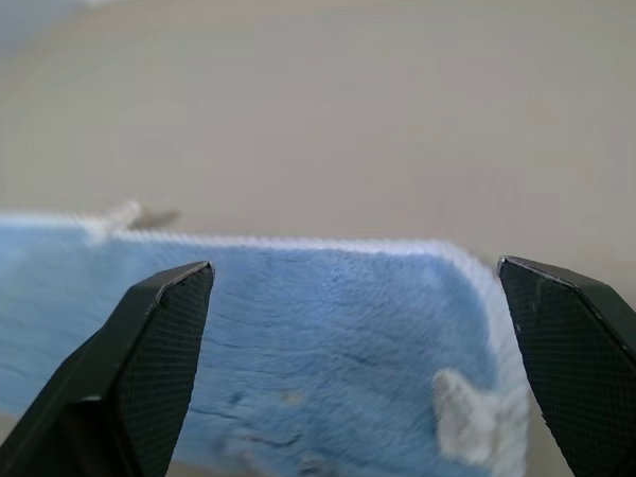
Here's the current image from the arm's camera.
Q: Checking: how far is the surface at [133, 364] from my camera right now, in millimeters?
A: About 61 millimeters
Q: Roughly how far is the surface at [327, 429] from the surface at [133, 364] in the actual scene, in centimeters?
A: About 8.3 centimeters
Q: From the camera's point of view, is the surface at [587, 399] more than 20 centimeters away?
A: No
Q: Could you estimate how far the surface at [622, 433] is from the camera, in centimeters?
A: About 6.1 centimeters
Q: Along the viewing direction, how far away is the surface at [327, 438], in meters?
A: About 0.126 meters
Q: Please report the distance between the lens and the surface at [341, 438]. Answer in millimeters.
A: About 125 millimeters
